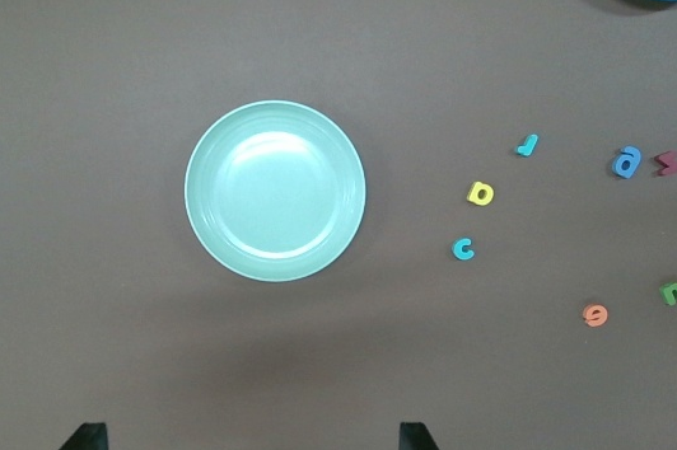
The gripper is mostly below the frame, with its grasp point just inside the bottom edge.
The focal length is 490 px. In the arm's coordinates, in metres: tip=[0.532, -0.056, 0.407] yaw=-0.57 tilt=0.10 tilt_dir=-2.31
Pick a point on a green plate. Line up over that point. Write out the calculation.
Green plate: pixel (275, 174)
Where the gripper would land: (283, 236)
Error right in the image ≈ -0.007 m
Error up in the image ≈ 0.070 m
Image right, in the arm's axes = (cos(yaw), sin(yaw)) = (cos(-0.57), sin(-0.57)) = (0.842, -0.540)
Image up, in the arm's axes = (-sin(yaw), cos(yaw)) = (0.540, 0.842)
Move = error right × image right + error up × image up = -0.007 × (0.842, -0.540) + 0.070 × (0.540, 0.842) = (0.032, 0.063) m
Target = tip + move = (0.532, -0.056) + (0.032, 0.063) = (0.564, 0.007) m
Length of the move = √(0.032² + 0.063²) = 0.071 m
Lined up to begin with (within 0.02 m)? 0.071 ≥ 0.02, so no
